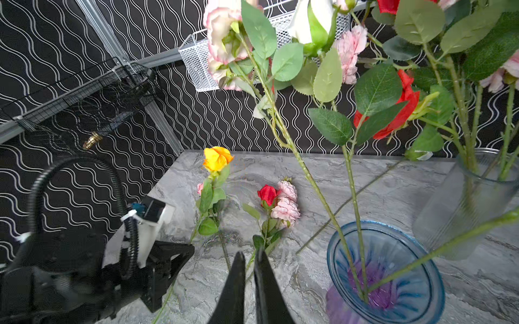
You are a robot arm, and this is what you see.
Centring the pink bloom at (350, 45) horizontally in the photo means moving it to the left.
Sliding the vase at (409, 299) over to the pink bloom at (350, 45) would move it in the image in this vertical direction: up.
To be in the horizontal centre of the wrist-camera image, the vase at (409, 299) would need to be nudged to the left.
